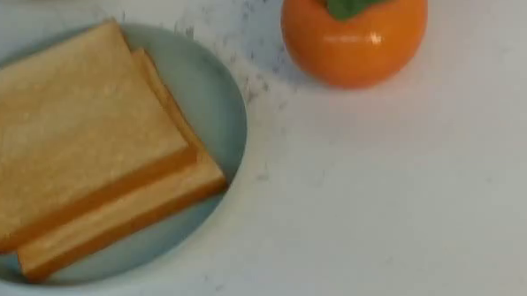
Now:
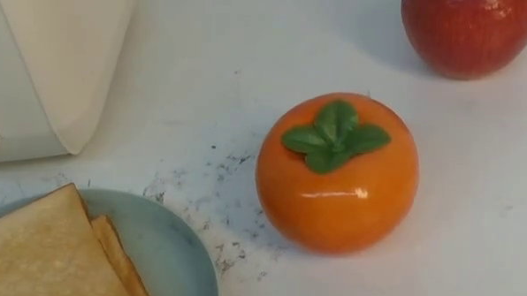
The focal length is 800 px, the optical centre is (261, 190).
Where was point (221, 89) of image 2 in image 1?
out of view
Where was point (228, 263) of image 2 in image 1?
[253, 94]
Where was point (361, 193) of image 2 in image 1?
[375, 38]
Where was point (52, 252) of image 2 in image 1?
[101, 79]
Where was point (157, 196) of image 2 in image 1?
[187, 30]
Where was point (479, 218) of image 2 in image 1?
[476, 61]
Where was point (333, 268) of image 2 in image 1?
[346, 101]
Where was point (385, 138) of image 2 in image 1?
out of view
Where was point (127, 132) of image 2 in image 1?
out of view
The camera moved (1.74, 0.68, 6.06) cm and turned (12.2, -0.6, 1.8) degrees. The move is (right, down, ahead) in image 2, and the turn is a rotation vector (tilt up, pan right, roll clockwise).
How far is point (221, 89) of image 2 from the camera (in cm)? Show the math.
In image 1: out of view, so can't triangulate
Depth ≈ 53.3 cm
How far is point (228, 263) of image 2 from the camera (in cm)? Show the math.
In image 1: (253, 94)
Lens distortion: small
With the camera's turn undone = (253, 94) rotated by (-12.2, 0.6, -1.8) degrees = (261, 265)
Parallax in x = 261 - 228 = 33 px
Pixels from centre = 261 - 261 = 0 px
Depth = (focal length * move right - pixels from centre * move ahead) / parallax = (800 * 1.74 - 0 * 6.06) / 33 = (1392 - 0) / 33 = 1392 / 33 = 42.2 cm
